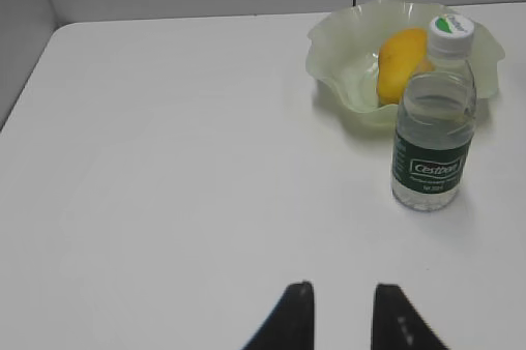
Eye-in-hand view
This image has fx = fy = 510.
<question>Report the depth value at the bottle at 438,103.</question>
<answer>38.1 cm</answer>
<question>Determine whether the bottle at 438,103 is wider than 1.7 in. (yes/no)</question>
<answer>yes</answer>
